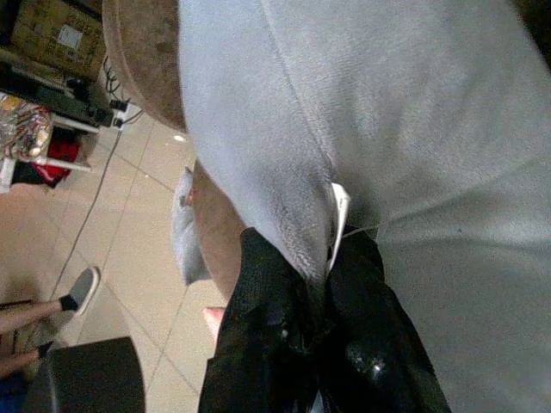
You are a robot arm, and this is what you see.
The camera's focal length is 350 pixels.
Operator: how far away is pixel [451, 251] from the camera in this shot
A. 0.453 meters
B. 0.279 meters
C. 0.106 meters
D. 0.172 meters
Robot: C. 0.106 meters
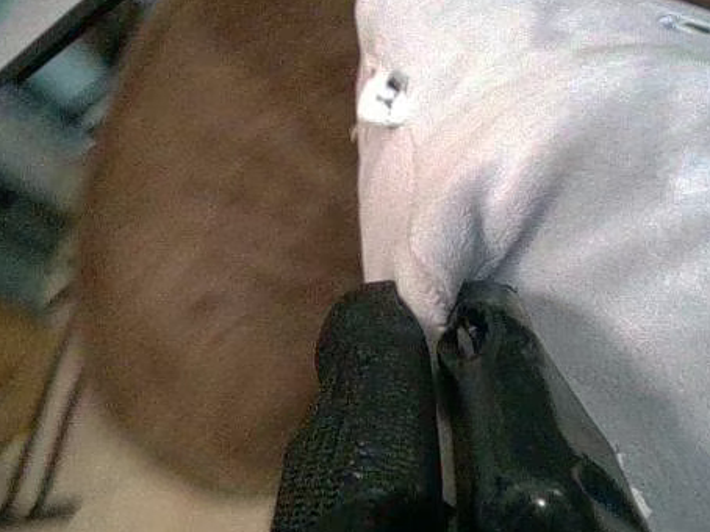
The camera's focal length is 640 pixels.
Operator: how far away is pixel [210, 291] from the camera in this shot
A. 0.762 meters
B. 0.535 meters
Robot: B. 0.535 meters
